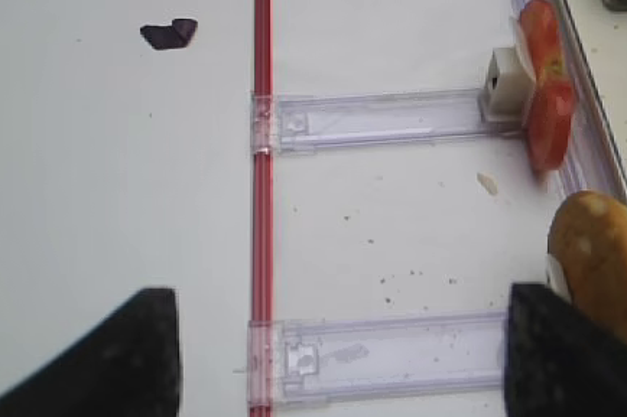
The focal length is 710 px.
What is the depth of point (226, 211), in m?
0.379
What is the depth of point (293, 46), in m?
0.443
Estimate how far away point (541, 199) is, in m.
0.376
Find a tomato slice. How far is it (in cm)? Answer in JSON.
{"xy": [549, 117], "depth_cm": 34.7}
